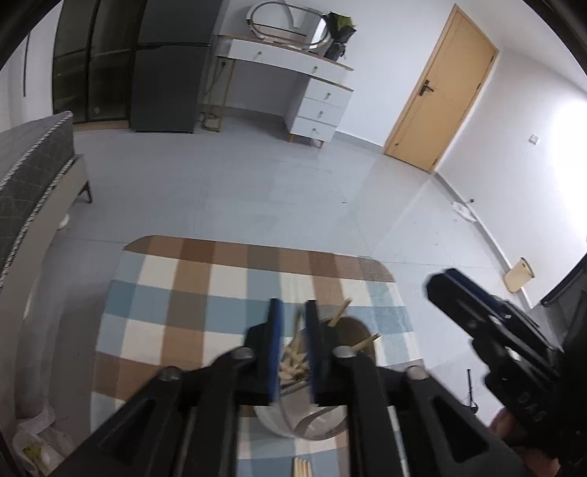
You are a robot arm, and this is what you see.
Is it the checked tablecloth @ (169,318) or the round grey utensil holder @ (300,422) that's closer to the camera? round grey utensil holder
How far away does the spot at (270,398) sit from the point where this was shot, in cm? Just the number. 6.2
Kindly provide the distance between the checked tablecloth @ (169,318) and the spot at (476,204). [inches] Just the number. 120.3
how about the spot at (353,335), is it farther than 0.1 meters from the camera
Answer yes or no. Yes.
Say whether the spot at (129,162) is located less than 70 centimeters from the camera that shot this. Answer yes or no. No.
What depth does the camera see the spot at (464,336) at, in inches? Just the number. 37.9
